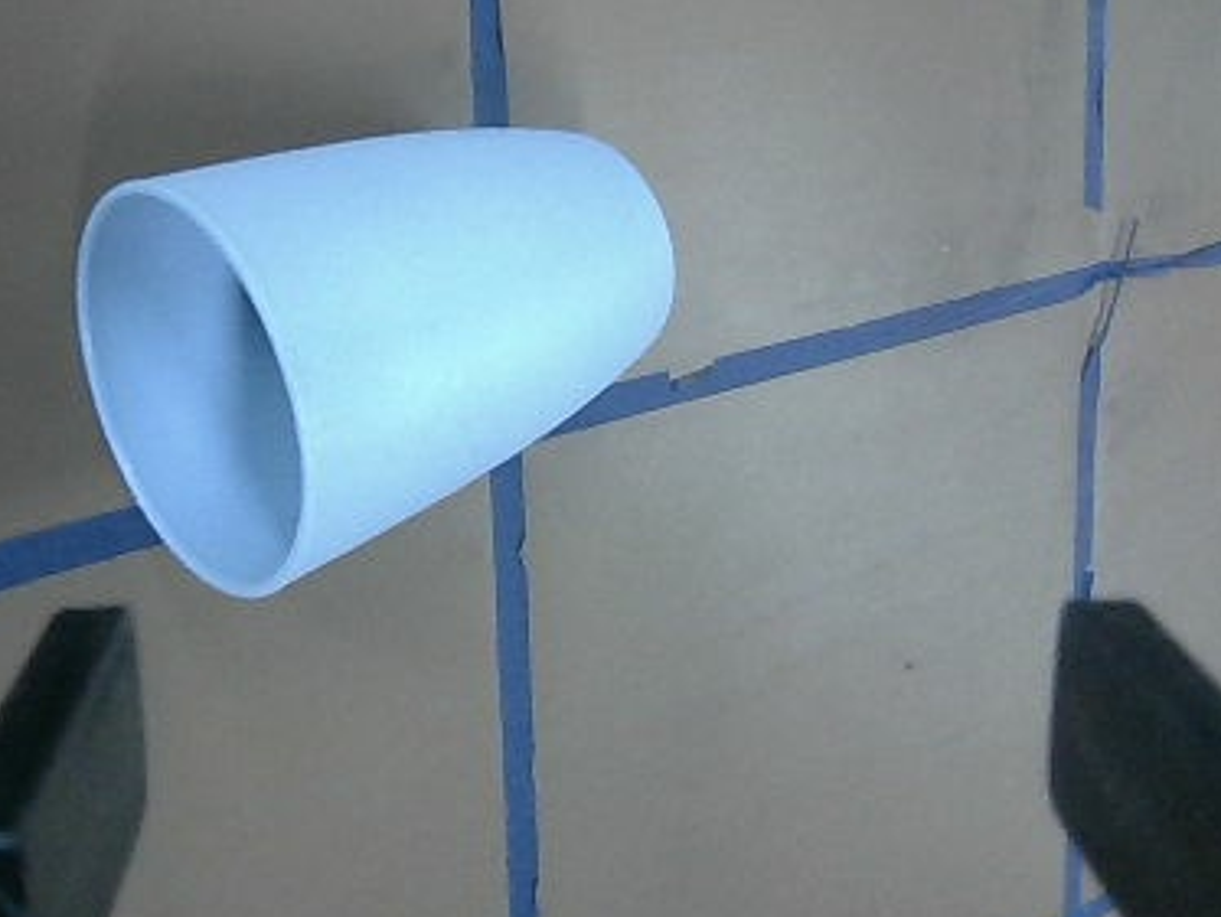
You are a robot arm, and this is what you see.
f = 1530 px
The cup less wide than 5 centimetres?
no

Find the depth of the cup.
26.4 centimetres

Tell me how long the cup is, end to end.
12.2 centimetres

